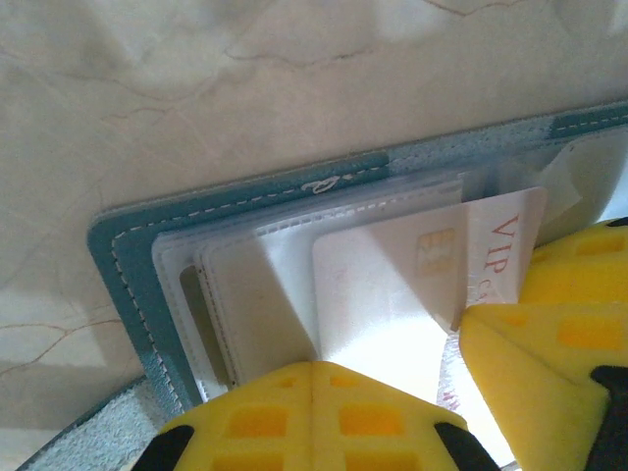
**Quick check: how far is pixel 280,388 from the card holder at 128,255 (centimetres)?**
Approx. 3.8 centimetres

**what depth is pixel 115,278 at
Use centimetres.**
Approx. 6.8 centimetres

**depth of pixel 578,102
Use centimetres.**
Approx. 9.1 centimetres

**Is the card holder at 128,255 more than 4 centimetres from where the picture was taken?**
Yes

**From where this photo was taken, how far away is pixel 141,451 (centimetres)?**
Approx. 9.4 centimetres

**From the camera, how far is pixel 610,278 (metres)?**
Approx. 0.088 metres

